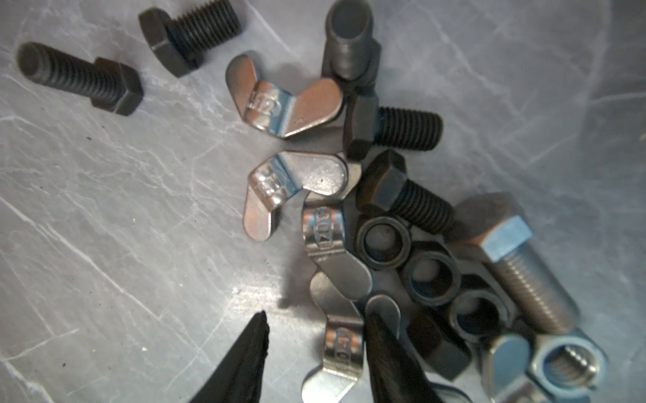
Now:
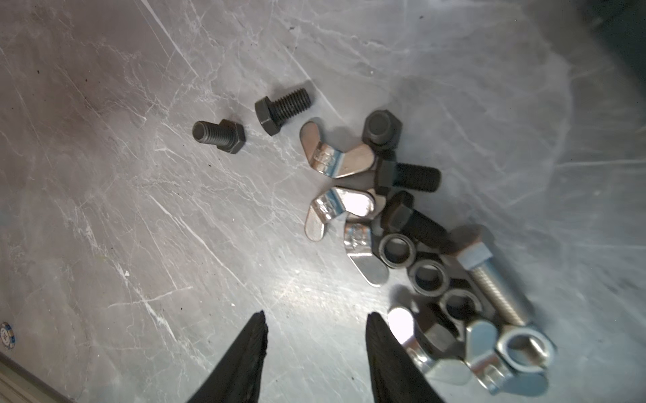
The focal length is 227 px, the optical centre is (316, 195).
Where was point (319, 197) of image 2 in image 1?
[259, 170]
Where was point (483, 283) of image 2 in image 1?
[513, 278]
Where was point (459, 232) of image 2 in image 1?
[469, 206]
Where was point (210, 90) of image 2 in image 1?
[80, 17]
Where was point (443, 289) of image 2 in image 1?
[452, 293]
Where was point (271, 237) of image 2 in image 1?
[194, 242]
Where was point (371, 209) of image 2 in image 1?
[342, 181]
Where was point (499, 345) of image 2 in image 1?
[533, 365]
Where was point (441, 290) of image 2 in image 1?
[449, 295]
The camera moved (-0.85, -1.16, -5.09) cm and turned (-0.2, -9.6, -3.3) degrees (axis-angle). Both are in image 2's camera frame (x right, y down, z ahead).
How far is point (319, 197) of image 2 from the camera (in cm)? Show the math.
Same point in image 1: (259, 170)
Lens distortion: small
With the camera's turn undone = (259, 170) rotated by (0.2, 9.6, 3.3) degrees = (300, 168)
Disparity in y = 168 - 197 = -29 px
Pixels from centre = 168 - 195 = -27 px
Depth = (focal length * move down - pixels from centre * move ahead) / disparity = (227 * (-1.16) - (-27) * (-5.09)) / (-29) = (-263.32 - 137.43) / (-29) = -400.75 / (-29) = 13.8 cm
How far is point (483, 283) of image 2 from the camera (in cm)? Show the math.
Same point in image 1: (513, 278)
Lens distortion: small
With the camera's turn undone = (513, 278) rotated by (0.2, 9.6, 3.3) degrees = (585, 307)
Disparity in x = 585 - 483 = 102 px
Pixels from centre = 585 - 316 = 269 px
Depth = (focal length * move right - pixels from centre * move ahead) / disparity = (227 * (-0.85) - 269 * (-5.09)) / 102 = (-192.95 - (-1369.21)) / 102 = 1176.26 / 102 = 11.5 cm
